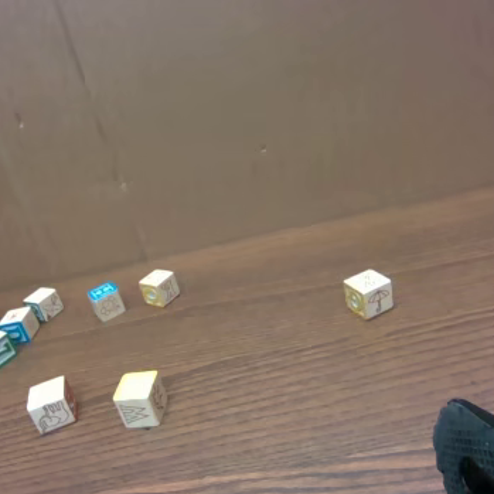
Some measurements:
camera range to the whitish cube @ (159, 288) = 51 centimeters.
estimated width of the whitish cube @ (159, 288) = 4 centimeters.
